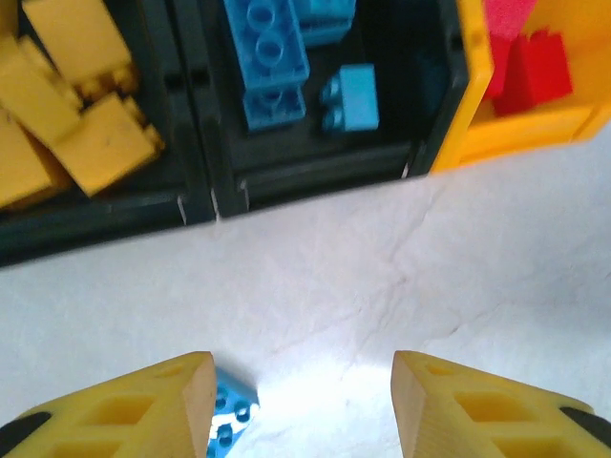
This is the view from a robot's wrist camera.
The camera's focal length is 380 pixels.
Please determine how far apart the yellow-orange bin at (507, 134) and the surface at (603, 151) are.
around 128 mm
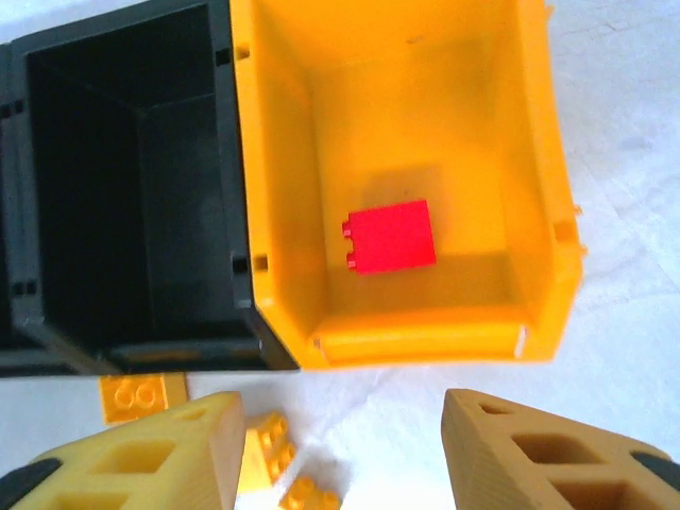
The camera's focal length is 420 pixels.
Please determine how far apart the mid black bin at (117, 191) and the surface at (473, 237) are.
around 209 mm
